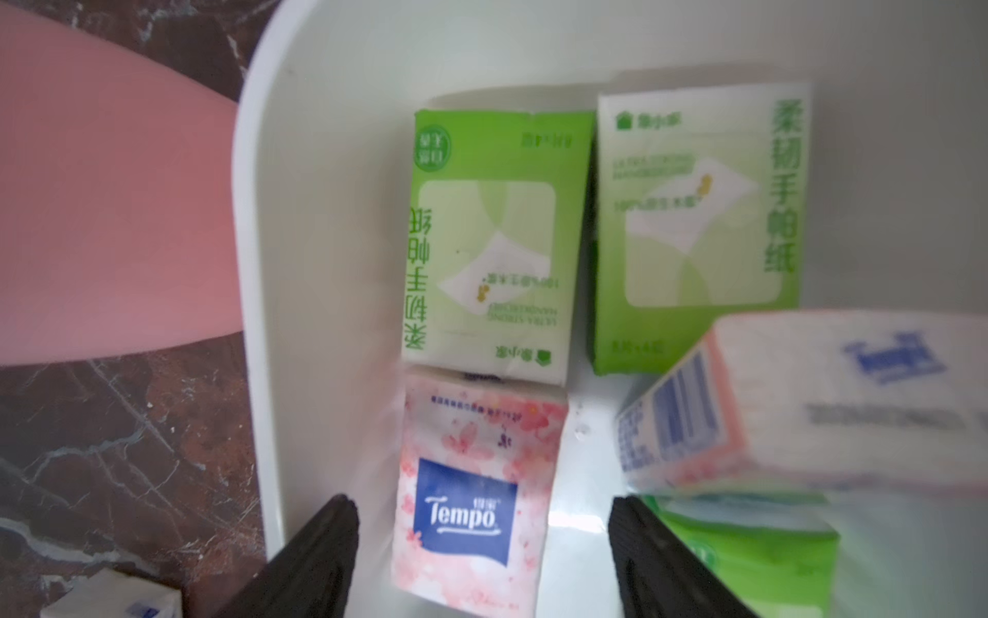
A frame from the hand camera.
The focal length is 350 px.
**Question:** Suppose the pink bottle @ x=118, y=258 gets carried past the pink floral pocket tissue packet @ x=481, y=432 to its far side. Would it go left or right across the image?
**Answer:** right

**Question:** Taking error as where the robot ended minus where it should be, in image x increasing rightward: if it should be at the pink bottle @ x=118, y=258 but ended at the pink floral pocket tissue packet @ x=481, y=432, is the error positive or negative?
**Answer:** positive

